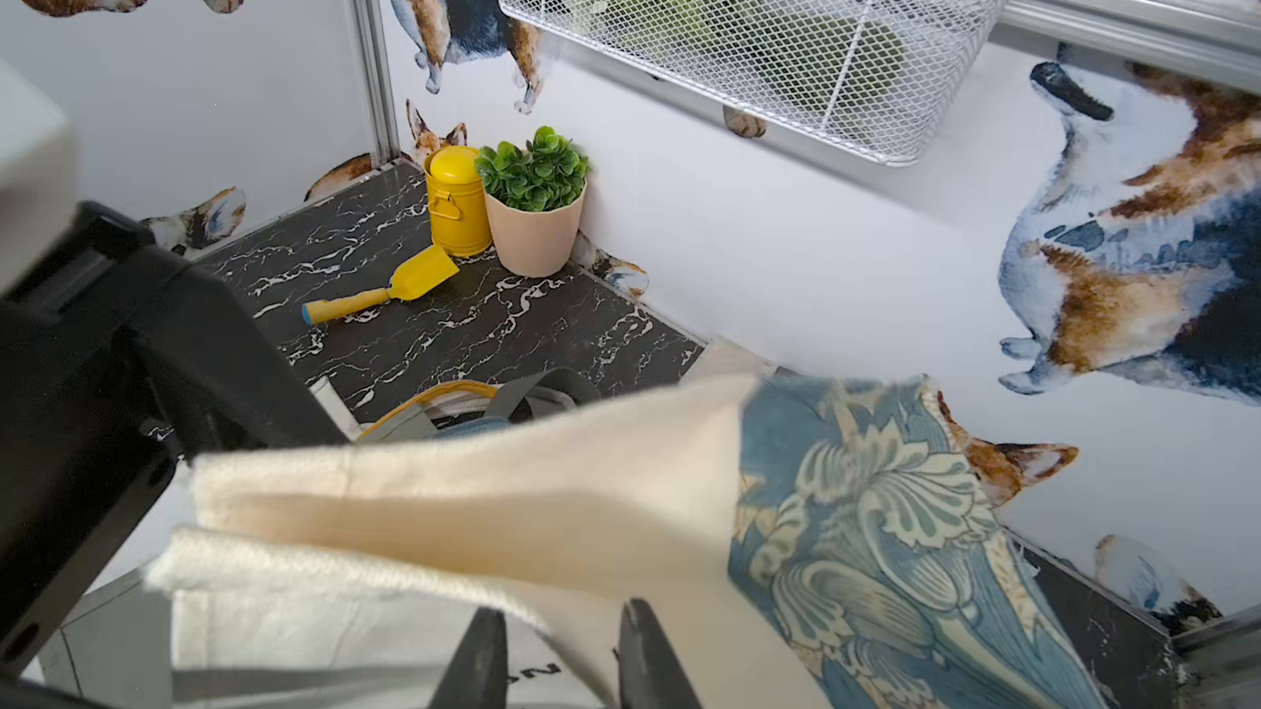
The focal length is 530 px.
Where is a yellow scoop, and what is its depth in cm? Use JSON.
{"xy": [428, 269], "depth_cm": 71.3}
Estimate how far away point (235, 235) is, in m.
0.824
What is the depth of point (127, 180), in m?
0.678
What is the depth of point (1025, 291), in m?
0.458
